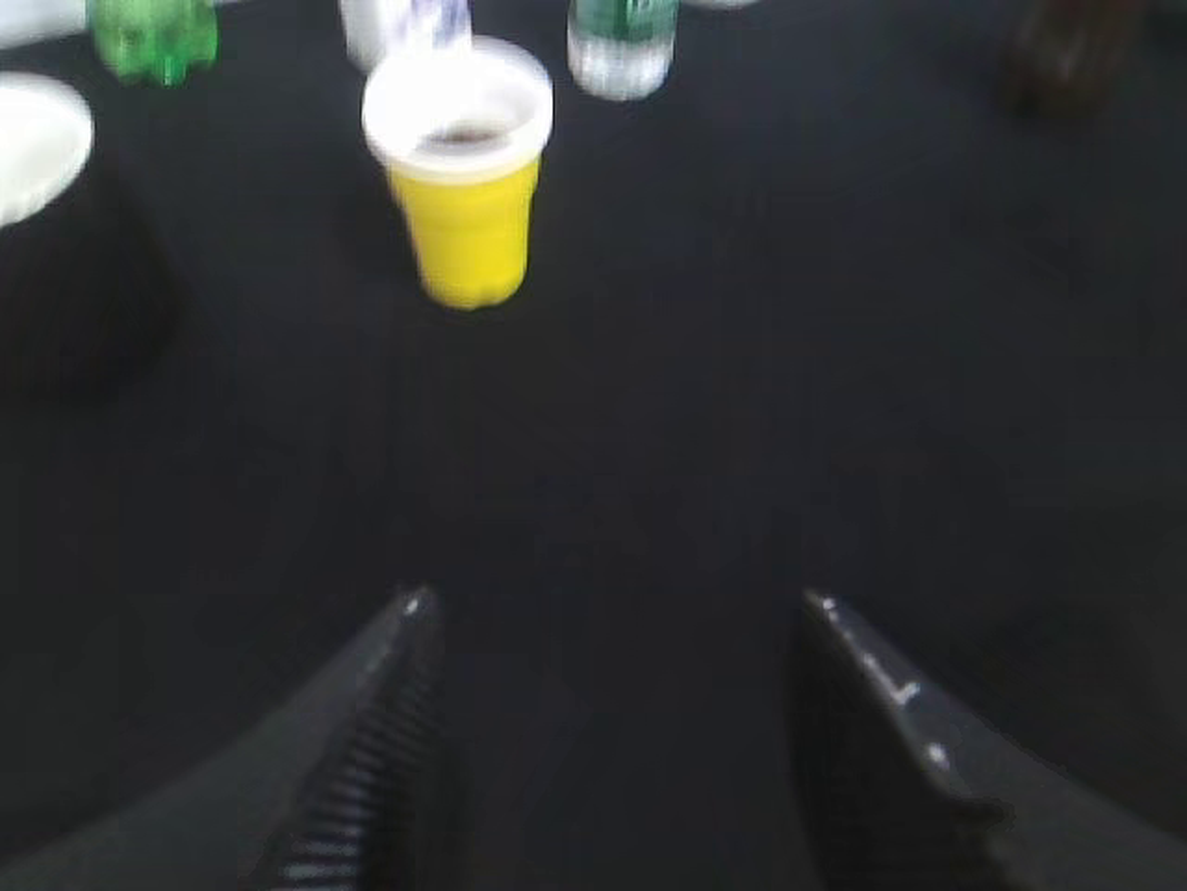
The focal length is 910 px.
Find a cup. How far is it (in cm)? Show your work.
Position in the image: (455, 121)
Edges: (446, 55), (497, 302)
Size in pixels = √((497 - 446)² + (302 - 55)²) = 252 px
Actual size ≈ 10.1 cm
Distance from the camera = focal length · actual size / size in pixels = 910 · 10.1 / 252 = 36.5 cm
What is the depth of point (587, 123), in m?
0.47
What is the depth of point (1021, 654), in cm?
30.5
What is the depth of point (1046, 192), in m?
0.45
